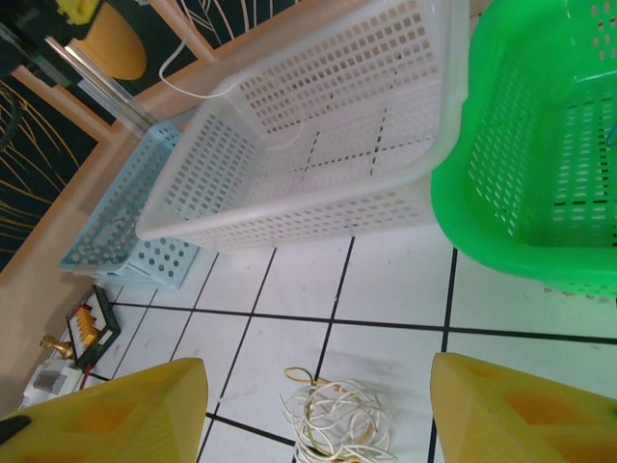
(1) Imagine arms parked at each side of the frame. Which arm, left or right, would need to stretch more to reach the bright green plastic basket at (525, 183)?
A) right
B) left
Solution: B
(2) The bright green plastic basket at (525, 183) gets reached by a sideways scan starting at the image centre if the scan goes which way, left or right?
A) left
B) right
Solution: B
